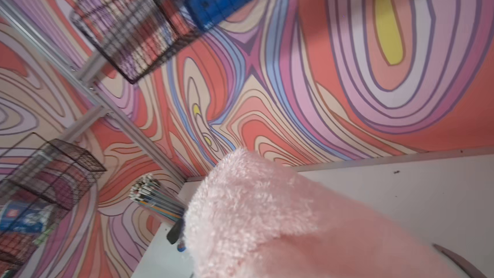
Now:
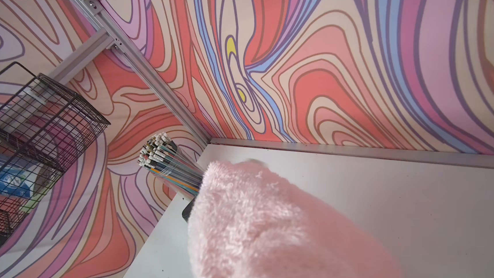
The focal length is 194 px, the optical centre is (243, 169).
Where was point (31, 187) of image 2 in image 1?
[44, 223]
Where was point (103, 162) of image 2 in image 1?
[94, 206]
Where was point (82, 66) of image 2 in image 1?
[82, 130]
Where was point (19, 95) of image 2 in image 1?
[33, 156]
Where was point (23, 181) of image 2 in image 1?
[40, 218]
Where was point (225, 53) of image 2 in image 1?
[193, 114]
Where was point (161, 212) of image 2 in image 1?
[145, 248]
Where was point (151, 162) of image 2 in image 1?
[140, 195]
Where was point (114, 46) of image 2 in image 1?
[107, 114]
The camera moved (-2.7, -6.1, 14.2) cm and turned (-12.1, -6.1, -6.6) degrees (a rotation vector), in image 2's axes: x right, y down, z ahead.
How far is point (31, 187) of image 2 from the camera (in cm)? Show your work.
Same point in image 1: (44, 223)
Lens distortion: small
Corrected for the turn = (44, 223) rotated by (12.1, 6.1, 6.6) degrees = (84, 159)
Shift in x = 84 − 31 = 53 px
Pixels from centre = 84 − 243 = -159 px
Depth = (focal length × move right − pixels from centre × move ahead) / shift = (194 × (-2.7) − (-159) × 14.2) / 53 = (-523.8 − (-2257.8)) / 53 = 1734 / 53 = 32.7 cm
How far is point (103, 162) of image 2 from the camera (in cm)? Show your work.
Same point in image 1: (94, 206)
Lens distortion: small
Corrected for the turn = (94, 206) rotated by (12.1, 6.1, 6.6) degrees = (125, 149)
Shift in x = 125 − 103 = 22 px
Pixels from centre = 125 − 243 = -118 px
Depth = (focal length × move right − pixels from centre × move ahead) / shift = (194 × (-2.7) − (-118) × 14.2) / 22 = (-523.8 − (-1675.6)) / 22 = 1151.8 / 22 = 52.4 cm
